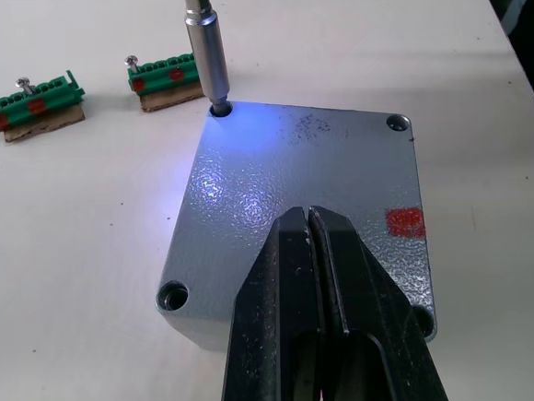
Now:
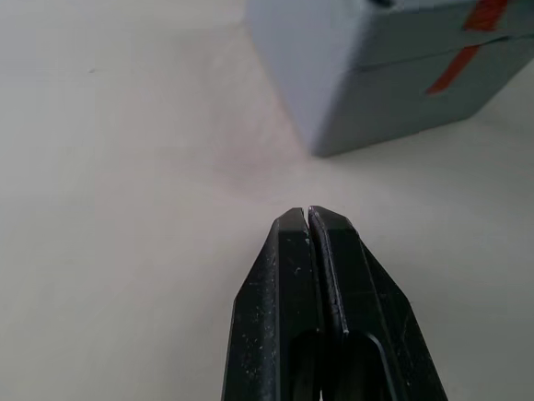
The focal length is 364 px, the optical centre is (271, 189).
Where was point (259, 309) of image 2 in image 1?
on the gripper
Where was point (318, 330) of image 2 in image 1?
on the gripper
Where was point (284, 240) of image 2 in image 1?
on the gripper
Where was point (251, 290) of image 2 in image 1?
on the gripper
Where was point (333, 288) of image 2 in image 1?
on the gripper
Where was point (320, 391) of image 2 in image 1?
on the gripper
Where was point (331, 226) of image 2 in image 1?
on the gripper
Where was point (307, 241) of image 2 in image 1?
on the gripper
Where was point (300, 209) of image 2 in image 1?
on the gripper
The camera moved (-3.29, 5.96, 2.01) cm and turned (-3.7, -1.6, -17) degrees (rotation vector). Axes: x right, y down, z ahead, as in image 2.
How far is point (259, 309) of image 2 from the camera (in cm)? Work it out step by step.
In image 1: it moves with the camera, so can't triangulate
Depth ≈ 6.2 cm
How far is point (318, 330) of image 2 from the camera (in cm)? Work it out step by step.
In image 1: it moves with the camera, so can't triangulate
Depth ≈ 5.8 cm
